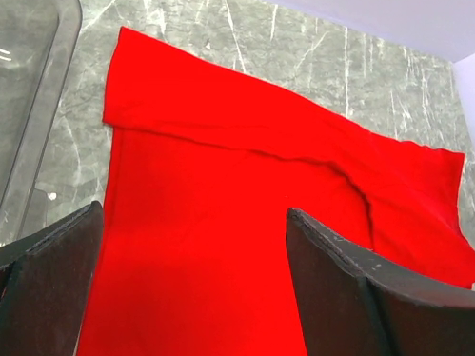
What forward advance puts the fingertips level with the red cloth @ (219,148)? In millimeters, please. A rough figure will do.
Approximately 202 millimetres.

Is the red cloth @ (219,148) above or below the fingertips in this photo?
Above.

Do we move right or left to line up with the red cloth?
Right.

